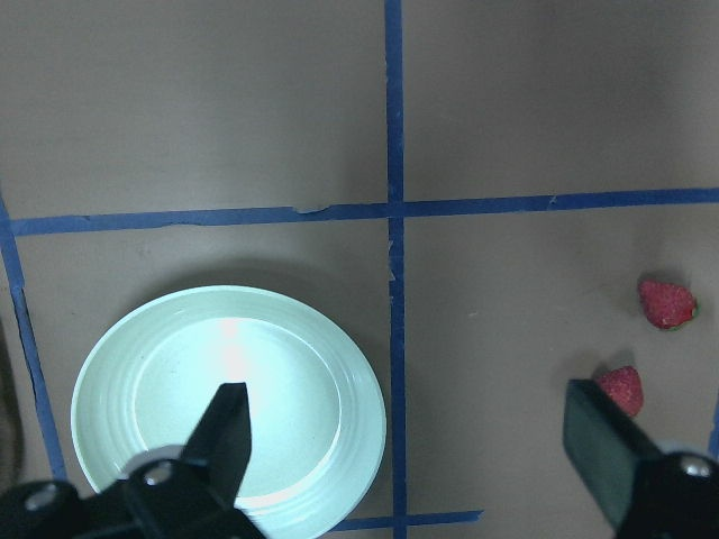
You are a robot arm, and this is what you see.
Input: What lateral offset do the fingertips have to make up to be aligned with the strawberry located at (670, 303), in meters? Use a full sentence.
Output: The side-to-side move that centers the gripper on the strawberry located at (670, 303) is 0.175 m right.
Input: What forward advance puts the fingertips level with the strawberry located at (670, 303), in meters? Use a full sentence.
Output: The strawberry located at (670, 303) lies ahead of the gripper tips, along the gripper axis, by 0.175 m.
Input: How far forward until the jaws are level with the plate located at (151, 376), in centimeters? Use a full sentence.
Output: The remaining forward travel before the fingers are even with the plate located at (151, 376) is 16.7 cm.
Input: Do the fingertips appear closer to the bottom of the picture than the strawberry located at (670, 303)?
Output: Yes.
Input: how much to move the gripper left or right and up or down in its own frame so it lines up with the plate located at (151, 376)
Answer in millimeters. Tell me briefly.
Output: The gripper should go 156 mm left and 68 mm down.
